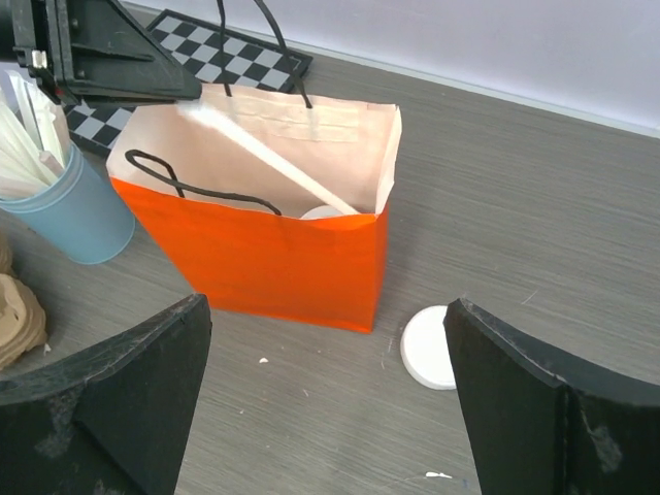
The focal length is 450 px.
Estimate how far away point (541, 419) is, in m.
0.081
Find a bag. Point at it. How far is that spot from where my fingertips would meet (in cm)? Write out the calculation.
Where the fingertips would meet: at (326, 307), depth ≈ 14.9 cm
Bag: at (278, 265), depth ≈ 39.8 cm
Forward = object depth - fingertip depth = 39.8 - 14.9 = 24.9 cm
Right of the fingertips ≈ -4.8 cm
Down from the fingertips ≈ -0.7 cm
Total distance = √(forward² + right² + down²) = √(24.9² + (-4.8)² + (-0.7)²) = 25.4 cm
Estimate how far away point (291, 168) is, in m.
0.375
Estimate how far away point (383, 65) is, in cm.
75.3
